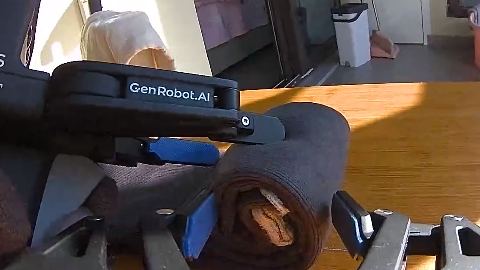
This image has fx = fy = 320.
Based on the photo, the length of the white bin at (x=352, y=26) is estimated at 0.4 metres.
